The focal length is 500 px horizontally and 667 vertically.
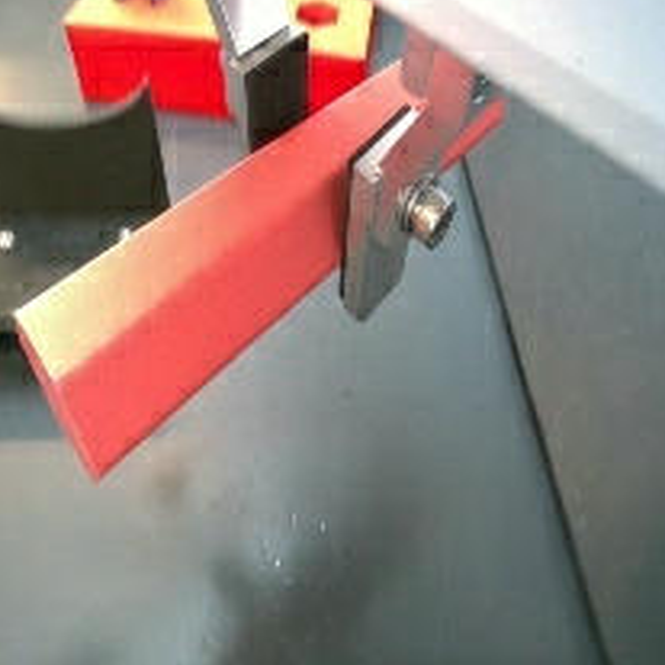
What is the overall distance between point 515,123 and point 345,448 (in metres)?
0.207

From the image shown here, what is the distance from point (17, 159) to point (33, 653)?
215 mm

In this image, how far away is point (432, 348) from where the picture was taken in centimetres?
28.8

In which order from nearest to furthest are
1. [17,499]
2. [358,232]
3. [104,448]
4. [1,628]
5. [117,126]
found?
1. [104,448]
2. [358,232]
3. [1,628]
4. [17,499]
5. [117,126]

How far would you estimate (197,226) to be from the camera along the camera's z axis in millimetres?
104

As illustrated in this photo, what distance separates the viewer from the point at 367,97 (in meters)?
0.137

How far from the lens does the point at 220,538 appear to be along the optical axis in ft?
0.741

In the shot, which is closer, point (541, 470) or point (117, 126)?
point (541, 470)

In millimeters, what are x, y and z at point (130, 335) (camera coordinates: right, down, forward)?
(-37, 0, 90)

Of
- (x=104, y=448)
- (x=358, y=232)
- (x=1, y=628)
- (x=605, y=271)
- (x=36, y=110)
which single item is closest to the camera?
(x=104, y=448)

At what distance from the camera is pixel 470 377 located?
0.918ft

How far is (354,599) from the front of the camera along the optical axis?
0.711 feet

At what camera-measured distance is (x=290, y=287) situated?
0.386 ft

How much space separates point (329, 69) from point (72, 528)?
27.6cm

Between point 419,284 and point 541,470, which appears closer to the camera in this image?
point 541,470

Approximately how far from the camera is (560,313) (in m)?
0.269

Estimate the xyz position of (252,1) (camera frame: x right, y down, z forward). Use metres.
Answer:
(-0.021, -0.064, 0.127)

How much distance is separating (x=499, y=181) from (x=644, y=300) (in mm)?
120

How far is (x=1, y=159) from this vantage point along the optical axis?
0.291 metres

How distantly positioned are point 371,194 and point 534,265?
21.2cm

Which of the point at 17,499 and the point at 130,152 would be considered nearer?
the point at 17,499

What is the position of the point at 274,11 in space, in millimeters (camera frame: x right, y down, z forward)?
(-15, -63, 131)

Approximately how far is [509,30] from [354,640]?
19.3 cm
